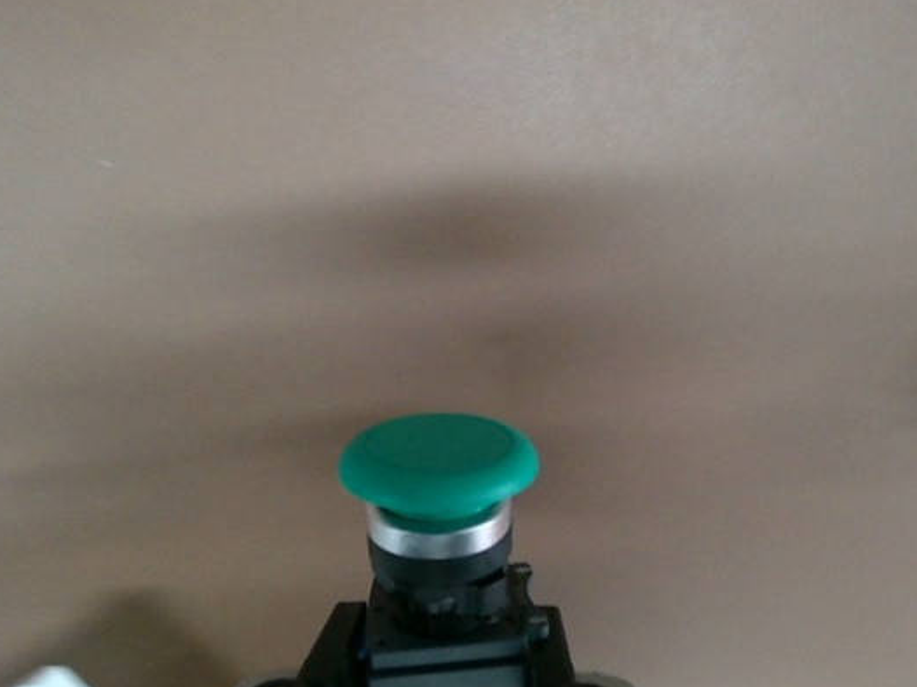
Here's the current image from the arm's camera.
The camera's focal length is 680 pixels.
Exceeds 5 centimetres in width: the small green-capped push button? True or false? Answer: false
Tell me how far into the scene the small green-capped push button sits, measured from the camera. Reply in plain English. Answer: It's about 12.6 centimetres away.
